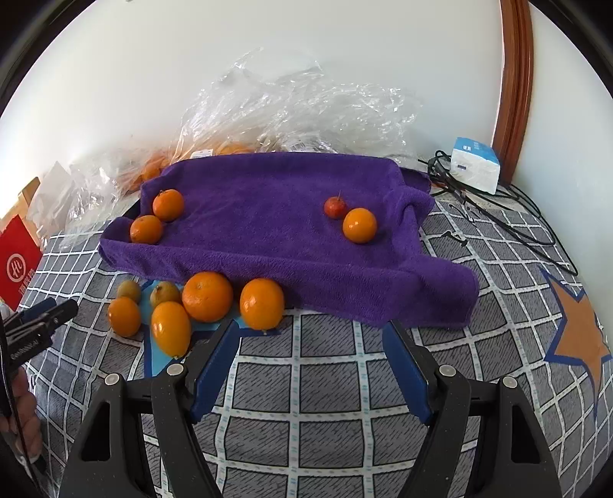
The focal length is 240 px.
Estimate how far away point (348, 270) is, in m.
0.15
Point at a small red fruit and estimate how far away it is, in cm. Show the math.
Position in the image: (335, 207)
Edges: (323, 208), (347, 208)
Apparent size = 347 - 323 = 24 px
True size: about 2.4 cm
Depth = focal length * true size / apparent size = 240 * 2.4 / 24 = 24.0 cm
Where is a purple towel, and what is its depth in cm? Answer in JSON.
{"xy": [268, 214], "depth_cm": 25.0}
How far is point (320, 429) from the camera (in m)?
0.11
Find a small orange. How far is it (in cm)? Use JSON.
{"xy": [359, 225], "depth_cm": 19.9}
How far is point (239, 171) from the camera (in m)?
0.31
